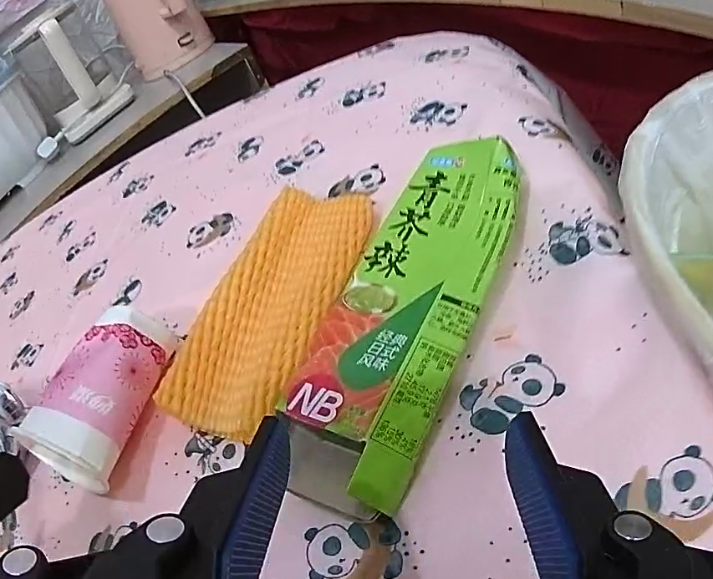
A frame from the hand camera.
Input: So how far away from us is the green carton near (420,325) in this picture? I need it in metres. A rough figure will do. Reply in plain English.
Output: The picture puts the green carton near (420,325) at a depth of 0.18 meters.
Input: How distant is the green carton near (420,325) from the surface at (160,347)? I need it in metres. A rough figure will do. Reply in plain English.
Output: The real-world distance between the surface at (160,347) and the green carton near (420,325) is approximately 0.13 meters.
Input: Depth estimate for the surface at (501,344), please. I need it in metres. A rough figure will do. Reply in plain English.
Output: The distance between the lens and the surface at (501,344) is 0.19 meters.
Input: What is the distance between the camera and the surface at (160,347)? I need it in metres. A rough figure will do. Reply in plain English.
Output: The surface at (160,347) lies at roughly 0.24 meters from the camera.
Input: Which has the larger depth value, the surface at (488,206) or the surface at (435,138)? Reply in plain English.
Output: In this photo, of the surface at (488,206) and the surface at (435,138), the more distant one is the surface at (435,138).
